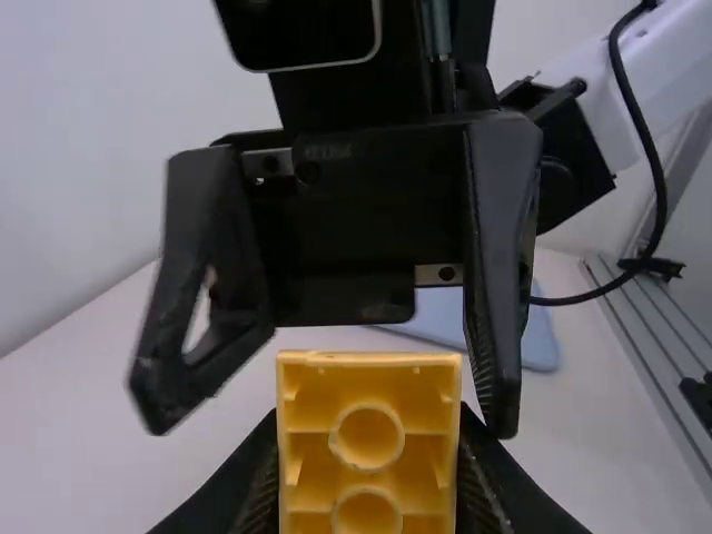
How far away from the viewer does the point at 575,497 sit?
376 millimetres

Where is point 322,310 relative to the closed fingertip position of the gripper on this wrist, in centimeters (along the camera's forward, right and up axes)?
(6.0, -1.6, 2.0)

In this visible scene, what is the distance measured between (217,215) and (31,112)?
409mm

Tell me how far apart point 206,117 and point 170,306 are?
669 mm

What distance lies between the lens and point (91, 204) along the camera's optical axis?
1.605 ft

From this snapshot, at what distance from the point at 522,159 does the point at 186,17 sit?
617mm

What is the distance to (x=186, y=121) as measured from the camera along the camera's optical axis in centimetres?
62.6

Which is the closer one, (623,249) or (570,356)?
(570,356)

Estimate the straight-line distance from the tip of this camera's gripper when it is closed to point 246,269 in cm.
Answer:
6.3

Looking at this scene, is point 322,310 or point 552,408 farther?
point 552,408

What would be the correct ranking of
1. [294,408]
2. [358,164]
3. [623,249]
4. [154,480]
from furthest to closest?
[623,249] > [154,480] > [358,164] > [294,408]

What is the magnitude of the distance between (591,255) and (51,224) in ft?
2.907

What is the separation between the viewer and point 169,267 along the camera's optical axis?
0.094 metres

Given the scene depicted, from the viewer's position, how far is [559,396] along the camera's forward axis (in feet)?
1.619

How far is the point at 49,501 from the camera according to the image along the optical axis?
11.65 inches

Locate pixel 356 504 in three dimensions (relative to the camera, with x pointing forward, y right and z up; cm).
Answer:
(7.4, -0.2, -4.0)

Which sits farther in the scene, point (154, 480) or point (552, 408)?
point (552, 408)

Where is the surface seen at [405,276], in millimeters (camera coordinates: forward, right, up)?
(149, 14, -2)

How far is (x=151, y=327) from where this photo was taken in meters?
0.084

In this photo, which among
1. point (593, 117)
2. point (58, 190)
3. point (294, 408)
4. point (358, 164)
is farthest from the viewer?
point (58, 190)

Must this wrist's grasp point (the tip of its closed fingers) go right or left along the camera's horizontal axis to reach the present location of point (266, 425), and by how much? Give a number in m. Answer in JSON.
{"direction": "left", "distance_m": 0.019}

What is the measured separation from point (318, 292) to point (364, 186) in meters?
0.041

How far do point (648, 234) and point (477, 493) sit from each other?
939mm

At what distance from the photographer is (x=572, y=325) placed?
0.644m

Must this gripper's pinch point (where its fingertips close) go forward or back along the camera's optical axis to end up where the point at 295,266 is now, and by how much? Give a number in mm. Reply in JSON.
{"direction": "forward", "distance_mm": 54}

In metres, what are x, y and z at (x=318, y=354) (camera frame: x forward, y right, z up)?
(0.074, -0.008, -0.014)

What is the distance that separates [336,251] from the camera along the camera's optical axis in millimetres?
146
